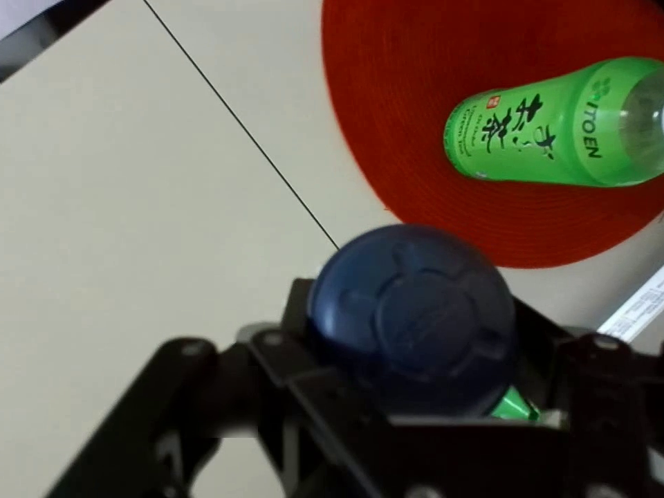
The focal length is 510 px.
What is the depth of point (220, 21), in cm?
35.8
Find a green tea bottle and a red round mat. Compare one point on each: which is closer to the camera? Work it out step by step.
Green tea bottle: pixel (552, 131), depth ~ 26.7 cm
Red round mat: pixel (386, 90), depth ~ 38.2 cm
Depths: 26.7 < 38.2
Closer: green tea bottle
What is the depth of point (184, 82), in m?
0.360
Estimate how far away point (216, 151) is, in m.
0.371
